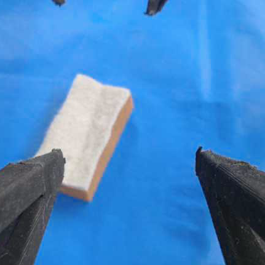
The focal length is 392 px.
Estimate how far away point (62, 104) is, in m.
0.34
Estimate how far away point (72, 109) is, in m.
0.34
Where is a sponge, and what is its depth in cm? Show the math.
Pixel: (90, 131)
Endpoints: (52, 121), (114, 149)
Apparent size = sqrt((114 - 52)**2 + (149 - 121)**2) = 68 px
True size ~ 6.2 cm
Distance from the camera = focal length * true size / apparent size = 392 * 6.2 / 68 = 35.7 cm
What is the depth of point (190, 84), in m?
0.39
